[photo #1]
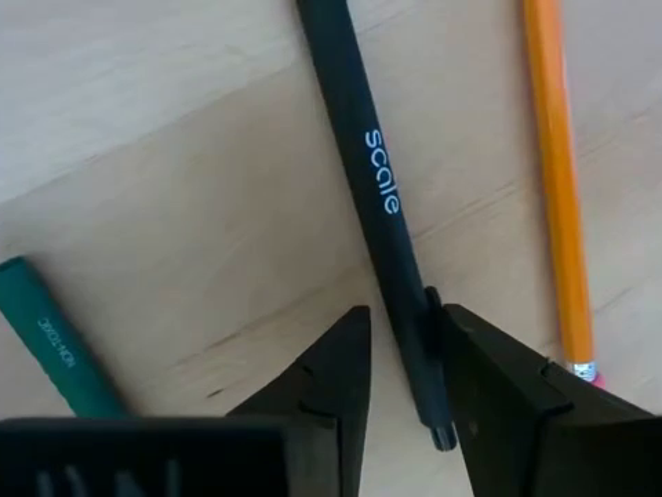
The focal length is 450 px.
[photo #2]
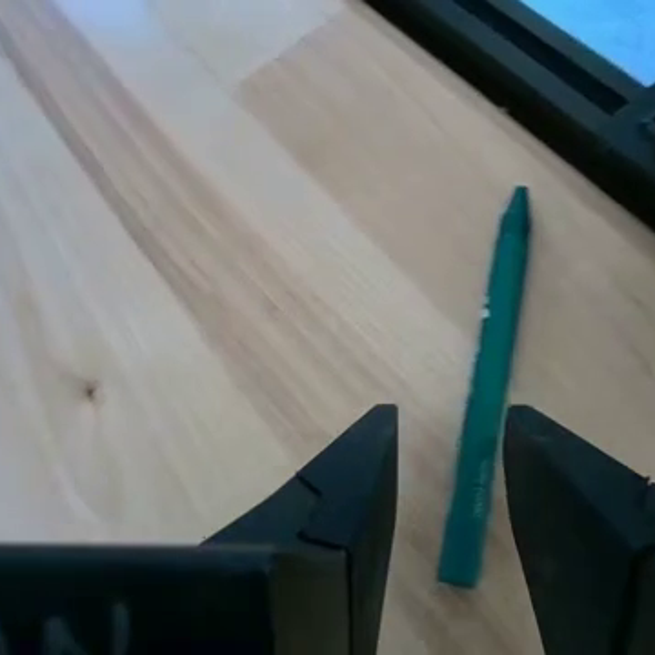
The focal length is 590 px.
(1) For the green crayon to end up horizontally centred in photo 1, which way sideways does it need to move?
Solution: Right.
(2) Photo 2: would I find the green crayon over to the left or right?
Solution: Right.
